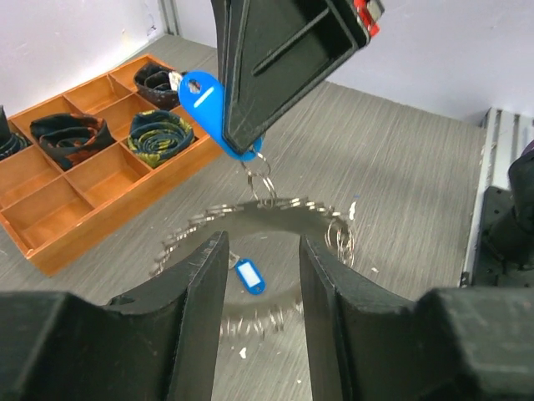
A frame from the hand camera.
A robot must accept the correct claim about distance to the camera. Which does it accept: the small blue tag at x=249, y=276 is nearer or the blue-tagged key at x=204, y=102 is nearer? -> the blue-tagged key is nearer
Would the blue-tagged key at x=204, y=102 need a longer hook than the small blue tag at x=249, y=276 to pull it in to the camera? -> no
